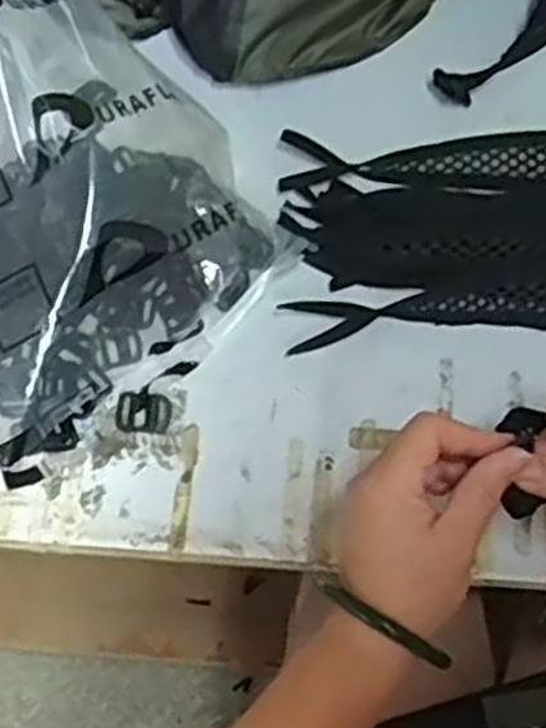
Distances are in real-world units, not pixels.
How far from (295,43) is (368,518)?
0.42 meters

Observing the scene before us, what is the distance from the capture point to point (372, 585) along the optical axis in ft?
1.41

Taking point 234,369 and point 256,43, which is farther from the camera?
point 256,43

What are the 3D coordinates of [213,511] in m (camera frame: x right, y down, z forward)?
(-0.038, 0.094, 0.577)

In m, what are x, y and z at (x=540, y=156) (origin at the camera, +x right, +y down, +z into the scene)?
(0.189, -0.147, 0.668)

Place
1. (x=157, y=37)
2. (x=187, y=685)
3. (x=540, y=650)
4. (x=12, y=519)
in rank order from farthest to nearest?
1. (x=187, y=685)
2. (x=540, y=650)
3. (x=157, y=37)
4. (x=12, y=519)

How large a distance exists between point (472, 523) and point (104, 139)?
16.55 inches

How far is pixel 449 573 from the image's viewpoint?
423mm

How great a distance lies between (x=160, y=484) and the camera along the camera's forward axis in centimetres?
58.5

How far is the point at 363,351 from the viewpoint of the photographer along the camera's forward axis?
621mm

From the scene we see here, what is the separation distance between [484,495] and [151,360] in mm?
264

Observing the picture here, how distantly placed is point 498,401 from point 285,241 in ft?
0.58

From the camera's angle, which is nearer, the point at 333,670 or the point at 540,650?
the point at 333,670

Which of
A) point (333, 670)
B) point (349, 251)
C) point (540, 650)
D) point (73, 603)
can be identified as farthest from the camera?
point (73, 603)

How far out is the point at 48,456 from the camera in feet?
1.95

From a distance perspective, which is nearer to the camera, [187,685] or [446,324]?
[446,324]

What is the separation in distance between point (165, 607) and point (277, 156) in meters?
0.62

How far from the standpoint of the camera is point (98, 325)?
0.63m

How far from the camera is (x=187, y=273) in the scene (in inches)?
25.14

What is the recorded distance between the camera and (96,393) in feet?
2.01

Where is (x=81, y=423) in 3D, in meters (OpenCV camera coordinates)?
(-0.129, 0.040, 0.605)

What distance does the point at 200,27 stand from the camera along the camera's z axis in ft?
2.27

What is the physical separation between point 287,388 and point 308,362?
0.075ft
